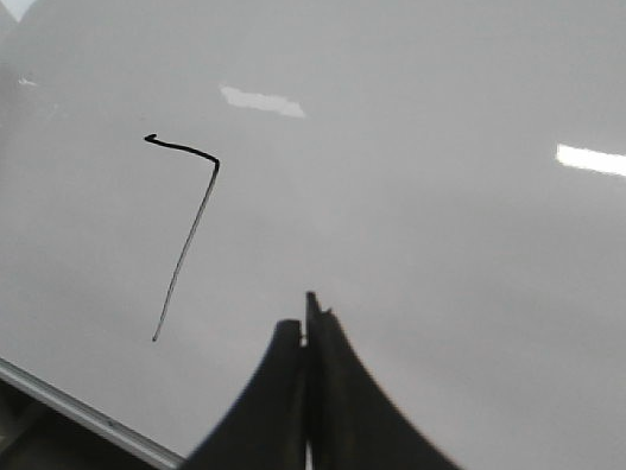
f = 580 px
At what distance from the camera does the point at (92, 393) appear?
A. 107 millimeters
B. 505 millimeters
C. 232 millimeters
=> B
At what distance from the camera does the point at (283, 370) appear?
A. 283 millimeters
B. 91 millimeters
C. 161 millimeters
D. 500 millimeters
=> B
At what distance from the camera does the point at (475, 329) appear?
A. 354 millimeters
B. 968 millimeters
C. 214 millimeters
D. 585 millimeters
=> A
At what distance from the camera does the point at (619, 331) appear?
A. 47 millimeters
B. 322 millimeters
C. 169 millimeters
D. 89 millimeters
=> B
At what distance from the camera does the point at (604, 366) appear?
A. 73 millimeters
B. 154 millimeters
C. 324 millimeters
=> C
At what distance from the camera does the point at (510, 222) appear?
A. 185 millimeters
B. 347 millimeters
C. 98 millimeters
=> B
